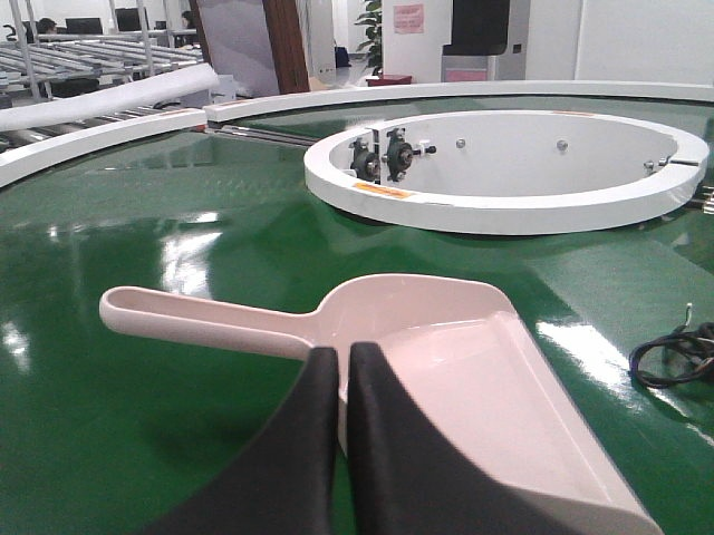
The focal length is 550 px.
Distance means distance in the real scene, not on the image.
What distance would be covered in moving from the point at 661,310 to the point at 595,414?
163 mm

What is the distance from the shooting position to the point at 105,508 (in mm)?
301

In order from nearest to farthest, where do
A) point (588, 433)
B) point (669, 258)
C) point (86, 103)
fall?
point (588, 433) → point (669, 258) → point (86, 103)

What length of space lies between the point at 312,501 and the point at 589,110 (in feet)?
4.799

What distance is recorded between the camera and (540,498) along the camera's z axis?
243 millimetres

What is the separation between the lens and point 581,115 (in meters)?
1.054

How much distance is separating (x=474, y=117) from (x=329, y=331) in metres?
0.884

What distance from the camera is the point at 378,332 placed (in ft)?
1.378

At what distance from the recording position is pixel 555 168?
43.22 inches

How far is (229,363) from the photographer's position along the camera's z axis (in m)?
0.419

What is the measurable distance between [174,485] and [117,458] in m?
0.047

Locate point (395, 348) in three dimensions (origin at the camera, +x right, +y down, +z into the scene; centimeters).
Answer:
(4.2, 7.9, 41.6)

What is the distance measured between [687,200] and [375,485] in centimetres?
73.5

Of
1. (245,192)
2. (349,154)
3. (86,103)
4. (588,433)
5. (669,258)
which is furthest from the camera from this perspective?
(86,103)

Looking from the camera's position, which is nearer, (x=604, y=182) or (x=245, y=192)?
(x=245, y=192)

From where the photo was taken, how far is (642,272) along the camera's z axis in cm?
52.0

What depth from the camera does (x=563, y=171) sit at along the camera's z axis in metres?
1.086

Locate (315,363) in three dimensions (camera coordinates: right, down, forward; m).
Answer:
(-0.005, 0.025, 0.115)

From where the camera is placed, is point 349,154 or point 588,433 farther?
point 349,154

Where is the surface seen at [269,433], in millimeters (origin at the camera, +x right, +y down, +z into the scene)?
(-11, 30, 89)

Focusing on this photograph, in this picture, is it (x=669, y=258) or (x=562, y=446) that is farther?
(x=669, y=258)

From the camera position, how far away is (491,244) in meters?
0.599

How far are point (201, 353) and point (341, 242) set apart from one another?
241mm
